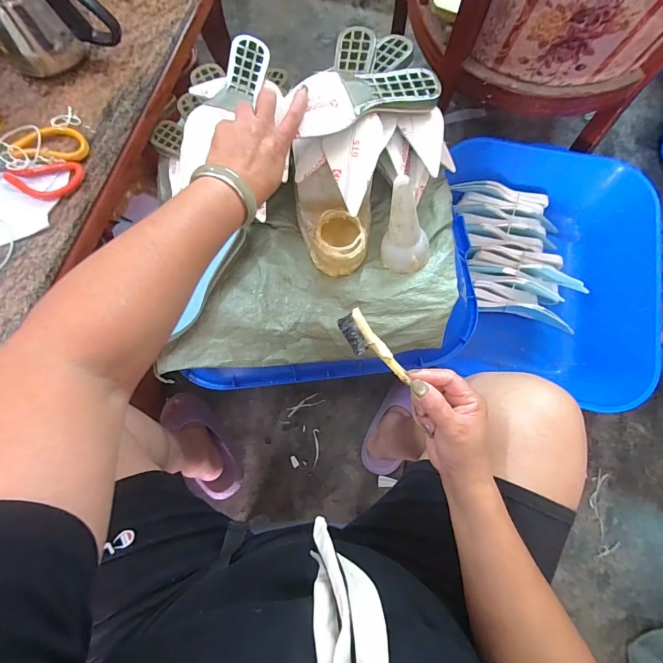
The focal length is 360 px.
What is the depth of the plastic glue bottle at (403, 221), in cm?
48.0
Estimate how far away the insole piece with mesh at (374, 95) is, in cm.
44.2
